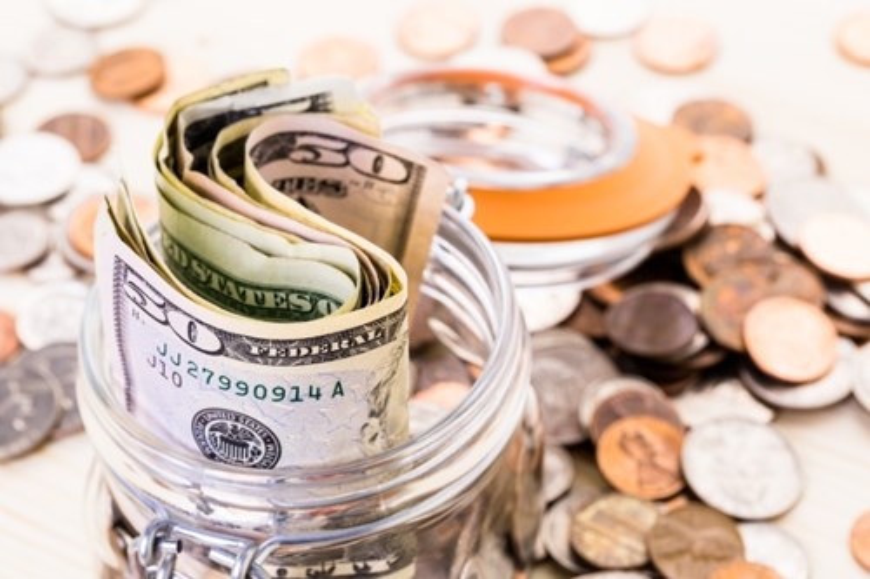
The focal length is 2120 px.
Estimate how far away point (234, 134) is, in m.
0.34
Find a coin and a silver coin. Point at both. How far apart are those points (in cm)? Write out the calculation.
Coin: at (750, 292), depth ≈ 42.8 cm
Silver coin: at (742, 468), depth ≈ 40.1 cm
Gap across the image ≈ 3.4 cm
Depth gap = 42.8 - 40.1 = 2.7 cm
Distance = √(gap across the image² + depth gap²) = √(3.4² + 2.7²) = 4.3 cm
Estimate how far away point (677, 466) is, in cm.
40.2
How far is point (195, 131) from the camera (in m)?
0.34
